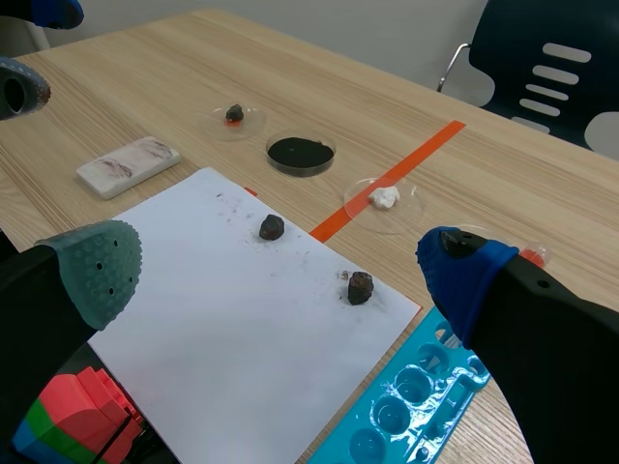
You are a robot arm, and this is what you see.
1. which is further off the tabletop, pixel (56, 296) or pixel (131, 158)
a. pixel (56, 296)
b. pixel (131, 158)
a
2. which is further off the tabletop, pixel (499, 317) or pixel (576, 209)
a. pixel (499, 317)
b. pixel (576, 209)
a
